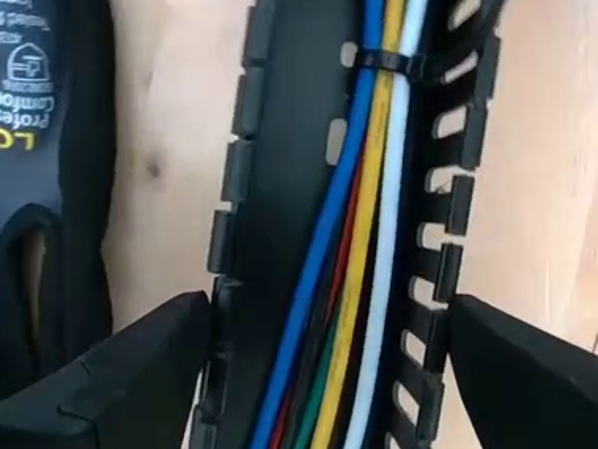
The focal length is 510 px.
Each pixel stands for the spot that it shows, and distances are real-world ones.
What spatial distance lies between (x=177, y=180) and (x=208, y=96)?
0.03m

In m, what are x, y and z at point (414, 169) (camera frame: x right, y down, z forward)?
(0.027, -0.013, 0.121)

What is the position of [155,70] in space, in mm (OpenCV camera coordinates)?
(-41, -44, 145)

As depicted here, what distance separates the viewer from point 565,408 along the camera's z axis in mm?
70

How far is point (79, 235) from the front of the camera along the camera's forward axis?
0.13 m

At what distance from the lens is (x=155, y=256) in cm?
14.6

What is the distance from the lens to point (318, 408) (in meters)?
0.12

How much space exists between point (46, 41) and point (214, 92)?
1.77 inches

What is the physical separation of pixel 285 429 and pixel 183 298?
0.05 metres

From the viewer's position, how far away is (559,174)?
15.6 cm

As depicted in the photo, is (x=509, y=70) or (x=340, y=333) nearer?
(x=340, y=333)

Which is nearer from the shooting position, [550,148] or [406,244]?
[406,244]

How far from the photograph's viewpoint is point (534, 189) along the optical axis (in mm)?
156

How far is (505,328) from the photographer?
8.8 cm

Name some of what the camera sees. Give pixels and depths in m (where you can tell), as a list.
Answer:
- black ziptie [380,63]: 0.115 m
- cables [354,262]

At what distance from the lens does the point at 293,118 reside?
122 millimetres

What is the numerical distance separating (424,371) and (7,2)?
0.13 m
